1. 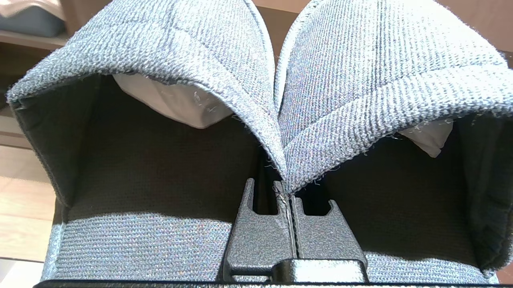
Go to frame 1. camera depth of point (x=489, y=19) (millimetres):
545
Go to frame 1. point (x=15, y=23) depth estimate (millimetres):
636
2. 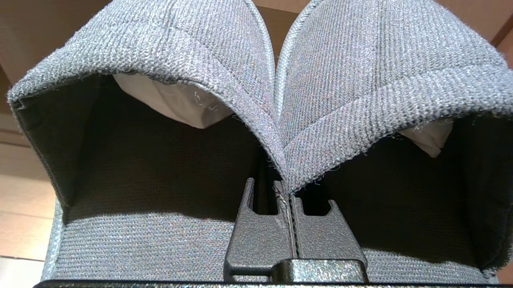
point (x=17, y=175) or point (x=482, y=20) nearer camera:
point (x=482, y=20)
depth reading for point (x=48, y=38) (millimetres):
800
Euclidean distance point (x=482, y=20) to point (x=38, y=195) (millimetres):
1257
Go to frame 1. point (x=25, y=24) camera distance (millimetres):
637
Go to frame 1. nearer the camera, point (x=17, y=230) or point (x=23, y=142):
point (x=17, y=230)
